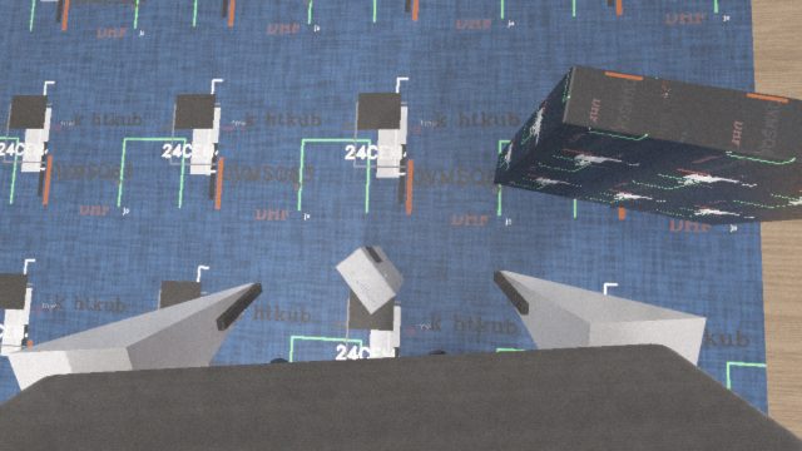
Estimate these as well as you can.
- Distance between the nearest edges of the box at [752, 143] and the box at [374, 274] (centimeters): 10.7
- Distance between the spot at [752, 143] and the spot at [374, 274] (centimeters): 17.5
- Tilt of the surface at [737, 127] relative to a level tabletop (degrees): 0
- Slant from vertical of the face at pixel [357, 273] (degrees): 90
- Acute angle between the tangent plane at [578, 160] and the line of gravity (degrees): 0
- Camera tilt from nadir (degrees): 6
